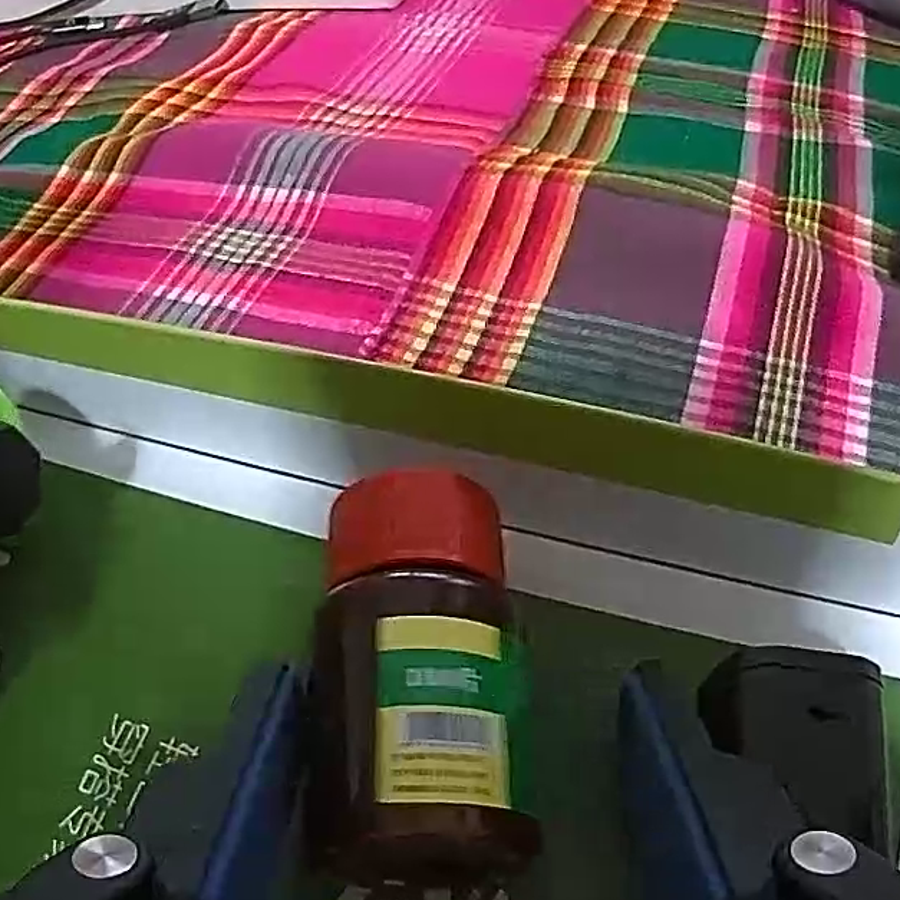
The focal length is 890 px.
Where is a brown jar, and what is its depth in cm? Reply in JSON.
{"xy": [415, 741], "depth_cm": 10.1}
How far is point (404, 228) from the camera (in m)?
0.210
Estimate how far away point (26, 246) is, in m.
0.225
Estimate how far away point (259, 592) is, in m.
0.150
